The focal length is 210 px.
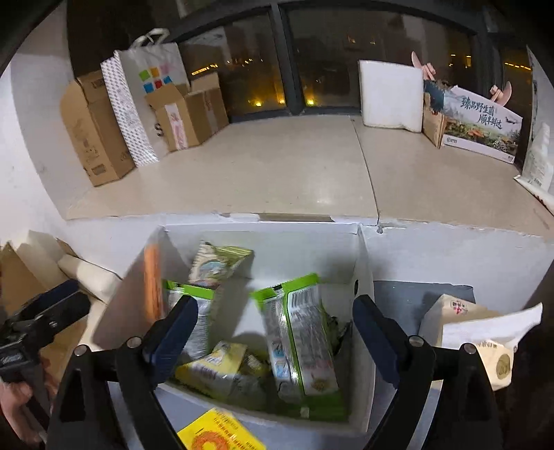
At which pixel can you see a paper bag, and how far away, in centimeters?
(152, 87), 45.6 centimeters

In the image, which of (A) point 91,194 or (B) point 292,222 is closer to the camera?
(B) point 292,222

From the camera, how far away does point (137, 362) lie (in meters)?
0.057

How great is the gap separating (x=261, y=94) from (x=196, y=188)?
503 mm

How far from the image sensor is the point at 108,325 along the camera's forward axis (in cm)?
18.7

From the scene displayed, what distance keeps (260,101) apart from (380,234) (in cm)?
65.2

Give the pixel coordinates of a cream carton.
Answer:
(485, 339)

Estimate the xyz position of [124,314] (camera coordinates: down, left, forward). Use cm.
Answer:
(9.7, 19.3, 21.5)

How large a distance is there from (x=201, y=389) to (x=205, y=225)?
7.94 inches

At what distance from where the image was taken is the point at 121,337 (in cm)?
20.3

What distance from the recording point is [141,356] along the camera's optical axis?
0.061 metres

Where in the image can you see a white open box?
(364, 263)

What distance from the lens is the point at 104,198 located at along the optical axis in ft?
1.506

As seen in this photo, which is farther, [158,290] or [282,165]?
[282,165]

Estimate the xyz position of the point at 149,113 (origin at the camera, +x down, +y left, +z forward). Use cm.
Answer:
(-37.2, 36.3, 46.9)

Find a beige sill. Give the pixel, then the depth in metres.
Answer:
[277, 173], 0.322 metres

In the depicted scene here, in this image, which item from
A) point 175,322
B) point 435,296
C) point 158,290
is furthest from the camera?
point 435,296

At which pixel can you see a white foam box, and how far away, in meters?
(391,97), 0.367 meters

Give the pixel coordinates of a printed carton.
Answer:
(481,125)

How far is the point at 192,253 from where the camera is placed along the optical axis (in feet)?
1.056

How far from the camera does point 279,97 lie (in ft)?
1.989

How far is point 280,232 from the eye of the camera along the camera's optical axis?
0.253m

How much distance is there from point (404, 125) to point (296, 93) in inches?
14.08
